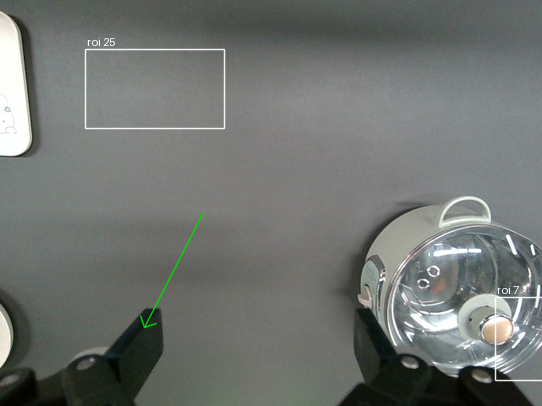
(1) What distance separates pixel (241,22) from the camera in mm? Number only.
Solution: 506
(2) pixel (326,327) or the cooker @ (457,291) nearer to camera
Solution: cooker @ (457,291)
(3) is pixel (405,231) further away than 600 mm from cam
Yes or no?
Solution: no
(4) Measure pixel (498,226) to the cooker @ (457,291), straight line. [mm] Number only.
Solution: 115
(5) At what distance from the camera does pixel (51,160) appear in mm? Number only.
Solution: 547
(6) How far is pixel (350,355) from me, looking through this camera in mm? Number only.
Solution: 619
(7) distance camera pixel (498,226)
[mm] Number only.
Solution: 440
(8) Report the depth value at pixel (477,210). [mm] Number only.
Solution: 563
